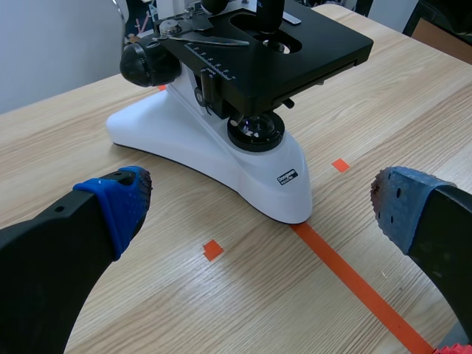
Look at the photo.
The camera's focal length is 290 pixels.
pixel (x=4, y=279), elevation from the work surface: 24.2 cm
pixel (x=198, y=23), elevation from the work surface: 18.5 cm
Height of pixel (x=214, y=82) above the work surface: 17.7 cm
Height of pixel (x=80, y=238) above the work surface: 22.8 cm
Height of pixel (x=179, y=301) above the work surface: 0.0 cm
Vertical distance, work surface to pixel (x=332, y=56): 18.5 cm
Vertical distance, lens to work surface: 30.2 cm
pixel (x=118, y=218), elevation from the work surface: 21.7 cm
